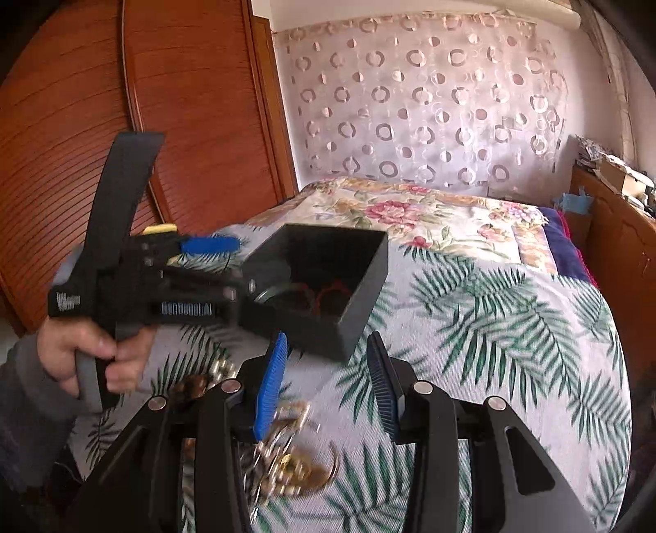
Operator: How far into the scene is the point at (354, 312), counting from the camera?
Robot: 19.2 centimetres
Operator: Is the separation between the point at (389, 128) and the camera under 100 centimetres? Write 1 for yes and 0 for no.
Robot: 0
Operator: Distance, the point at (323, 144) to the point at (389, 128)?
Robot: 61.9 centimetres
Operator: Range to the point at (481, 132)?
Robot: 138.6 centimetres
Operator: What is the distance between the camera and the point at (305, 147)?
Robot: 212.3 centimetres
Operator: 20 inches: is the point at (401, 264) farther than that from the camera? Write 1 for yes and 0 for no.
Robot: 0
